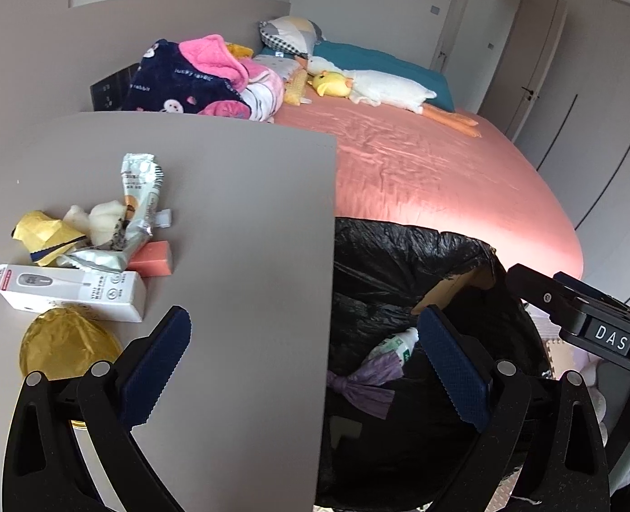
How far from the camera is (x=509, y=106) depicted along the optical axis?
200.8 centimetres

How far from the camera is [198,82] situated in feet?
1.46

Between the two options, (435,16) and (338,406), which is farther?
(435,16)

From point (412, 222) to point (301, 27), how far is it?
155.0 centimetres

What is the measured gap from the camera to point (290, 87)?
1.12m

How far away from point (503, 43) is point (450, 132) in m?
3.43

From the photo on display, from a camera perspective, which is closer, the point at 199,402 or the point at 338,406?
the point at 199,402

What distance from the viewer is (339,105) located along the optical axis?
3.943 ft

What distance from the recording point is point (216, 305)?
0.19m

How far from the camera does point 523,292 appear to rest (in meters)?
0.13

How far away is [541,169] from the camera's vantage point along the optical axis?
5.912 feet

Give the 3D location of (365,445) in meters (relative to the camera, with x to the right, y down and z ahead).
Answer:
(0.082, 0.307, 0.369)

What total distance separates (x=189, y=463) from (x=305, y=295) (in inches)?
5.82

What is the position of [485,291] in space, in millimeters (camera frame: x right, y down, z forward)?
(306, 68, 433)

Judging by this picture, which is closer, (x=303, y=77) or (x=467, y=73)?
(x=303, y=77)

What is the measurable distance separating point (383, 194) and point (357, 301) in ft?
1.41

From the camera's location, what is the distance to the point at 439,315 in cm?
9.9

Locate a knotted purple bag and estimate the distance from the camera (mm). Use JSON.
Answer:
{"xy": [364, 388], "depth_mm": 428}
